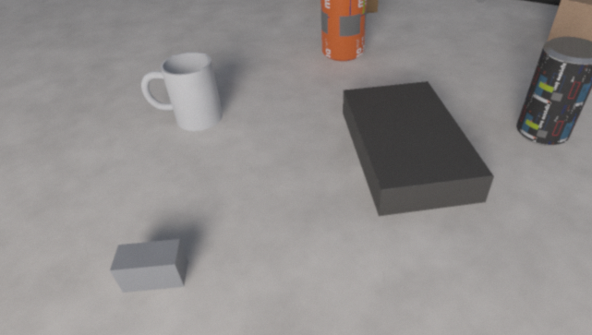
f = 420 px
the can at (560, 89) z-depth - 47.8 cm
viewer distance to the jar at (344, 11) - 67.8 cm
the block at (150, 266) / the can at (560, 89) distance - 48.4 cm
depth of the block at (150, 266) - 38.5 cm
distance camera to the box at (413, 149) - 47.8 cm
